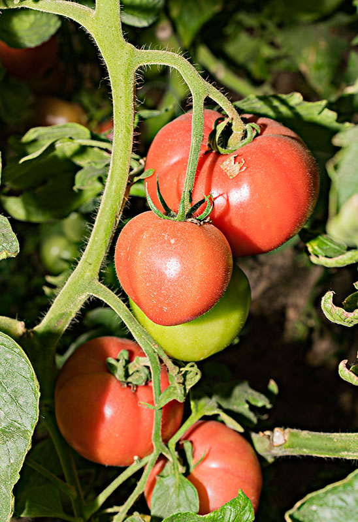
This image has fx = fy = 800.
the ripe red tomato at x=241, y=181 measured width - 9.1 centimeters
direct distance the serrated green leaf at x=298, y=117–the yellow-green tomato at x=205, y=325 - 16.0 centimeters
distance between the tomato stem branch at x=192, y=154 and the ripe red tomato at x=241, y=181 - 3.5 centimeters
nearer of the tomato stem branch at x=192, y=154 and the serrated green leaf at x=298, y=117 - the tomato stem branch
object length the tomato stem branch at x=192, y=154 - 6.5 centimeters
